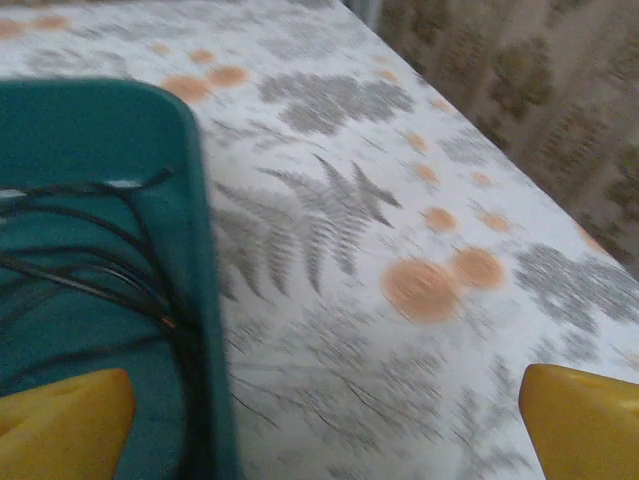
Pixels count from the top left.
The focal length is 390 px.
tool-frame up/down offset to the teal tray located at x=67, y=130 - Up: 4.0 cm
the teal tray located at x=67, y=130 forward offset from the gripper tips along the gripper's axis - 13.0 cm
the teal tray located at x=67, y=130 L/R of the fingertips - Left
